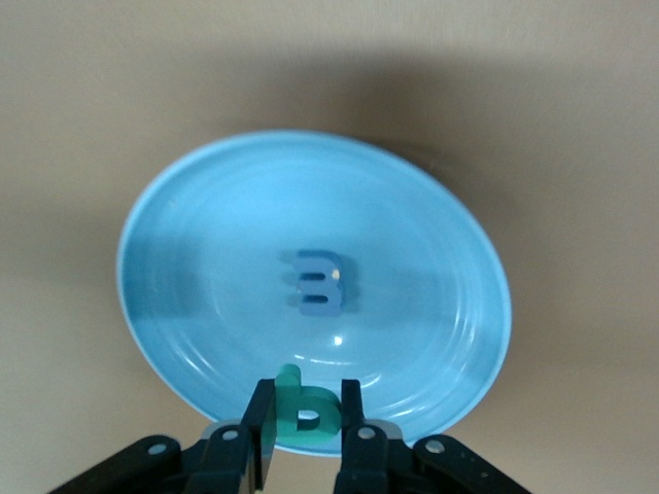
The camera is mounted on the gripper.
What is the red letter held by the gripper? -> It's green, not red.
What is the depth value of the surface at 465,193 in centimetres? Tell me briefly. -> That's 18.5 centimetres.
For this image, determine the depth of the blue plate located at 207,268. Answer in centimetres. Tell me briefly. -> The blue plate located at 207,268 sits about 21.5 centimetres away.
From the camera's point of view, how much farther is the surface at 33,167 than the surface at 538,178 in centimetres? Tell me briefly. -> Approximately 2.8 centimetres.
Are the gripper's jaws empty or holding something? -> The jaws are holding a small letter-shaped piece between them.
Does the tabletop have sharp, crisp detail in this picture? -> No, it looks soft and blurry.
